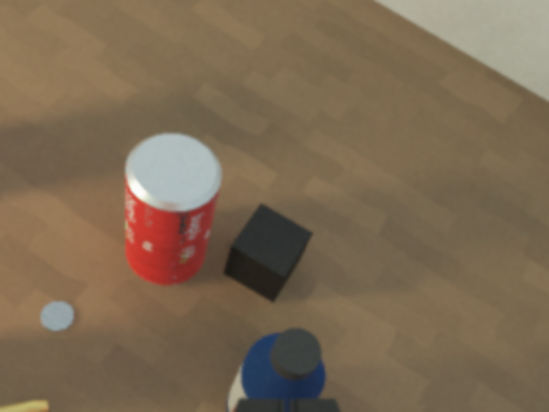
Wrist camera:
> Distance of the coin at column 57, row 316 from the lens, in cm? Leave out the unit.
51.9
> how far is the coin at column 57, row 316 from pixel column 155, row 267 in real life
[cm] Leave out the unit.
8.5
> What is the depth value of the can at column 169, row 207, in cm? Leave out the unit.
45.4
> In terms of distance to the camera, which is greater: the bottle at column 281, row 370 or pixel column 62, row 265?
pixel column 62, row 265
